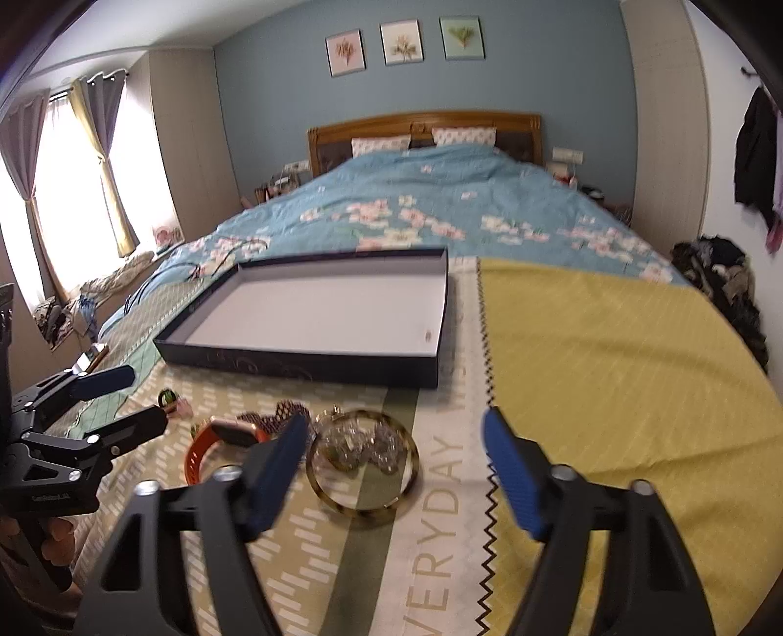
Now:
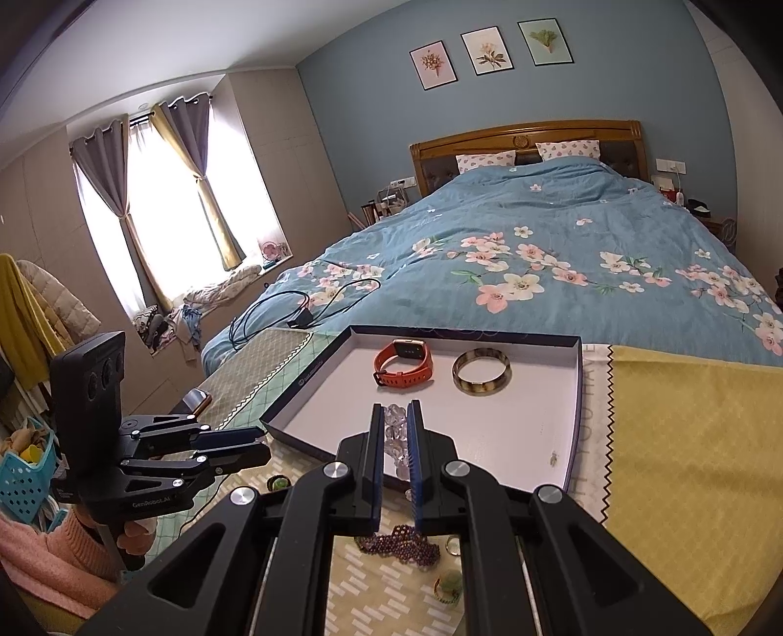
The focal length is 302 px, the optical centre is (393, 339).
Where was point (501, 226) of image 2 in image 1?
[386, 196]
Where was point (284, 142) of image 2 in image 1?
[188, 124]
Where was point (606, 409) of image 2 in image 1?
[477, 301]
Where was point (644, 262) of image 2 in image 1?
[525, 224]
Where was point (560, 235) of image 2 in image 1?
[443, 204]
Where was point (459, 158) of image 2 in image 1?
[354, 142]
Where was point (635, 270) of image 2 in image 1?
[515, 229]
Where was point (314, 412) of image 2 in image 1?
[203, 334]
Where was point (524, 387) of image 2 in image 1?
[398, 292]
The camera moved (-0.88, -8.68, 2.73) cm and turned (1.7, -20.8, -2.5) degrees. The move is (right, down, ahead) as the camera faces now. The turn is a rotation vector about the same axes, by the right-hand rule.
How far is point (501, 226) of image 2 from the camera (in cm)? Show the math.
Same point in image 1: (386, 196)
Lens distortion: too large to triangulate
Estimated depth ≈ 85.0 cm
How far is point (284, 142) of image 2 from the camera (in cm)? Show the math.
Same point in image 1: (188, 124)
Lens distortion: too large to triangulate
Estimated depth ≈ 215.0 cm
